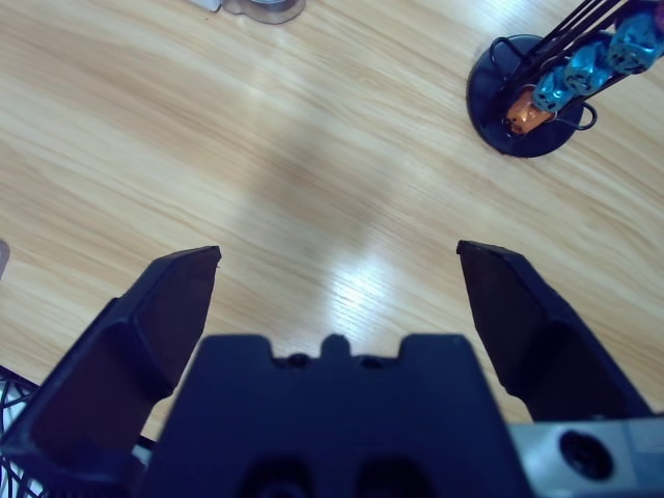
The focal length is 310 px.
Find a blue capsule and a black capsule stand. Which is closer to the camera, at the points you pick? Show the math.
Blue capsule: pixel (552, 93), depth ≈ 21.3 cm
Black capsule stand: pixel (515, 61), depth ≈ 27.4 cm
Depths: 21.3 < 27.4
Closer: blue capsule
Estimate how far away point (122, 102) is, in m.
0.27
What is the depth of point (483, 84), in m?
0.28
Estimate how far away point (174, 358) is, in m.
0.09
